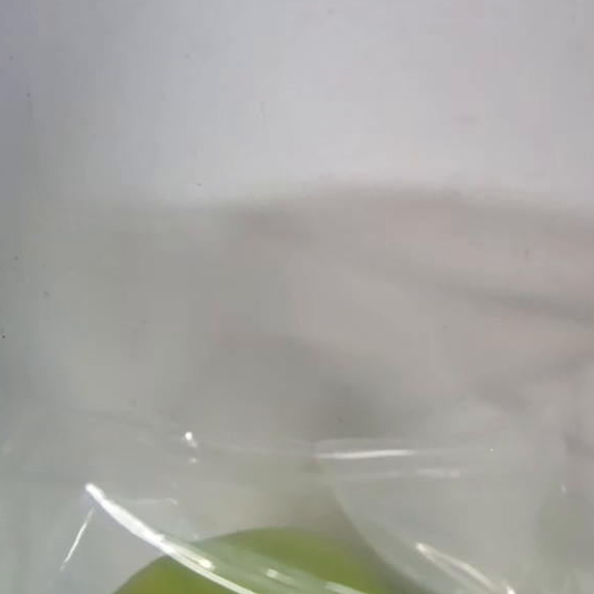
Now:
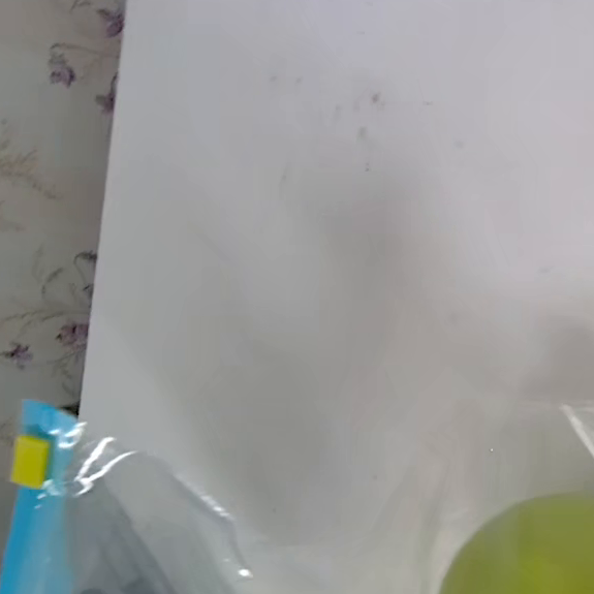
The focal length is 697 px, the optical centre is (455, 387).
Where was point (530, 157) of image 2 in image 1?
[87, 290]
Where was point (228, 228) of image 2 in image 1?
out of view
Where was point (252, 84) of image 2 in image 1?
out of view
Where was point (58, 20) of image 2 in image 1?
out of view
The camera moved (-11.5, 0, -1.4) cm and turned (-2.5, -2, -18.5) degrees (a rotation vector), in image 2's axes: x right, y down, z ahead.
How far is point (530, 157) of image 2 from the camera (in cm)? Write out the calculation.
In image 1: (87, 290)
Lens distortion: small, but non-square pixels can throw off triangulation
Depth by eye ≈ 23.0 cm
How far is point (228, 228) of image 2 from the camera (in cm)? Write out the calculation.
In image 1: out of view, so can't triangulate
Depth by eye ≈ 37.8 cm
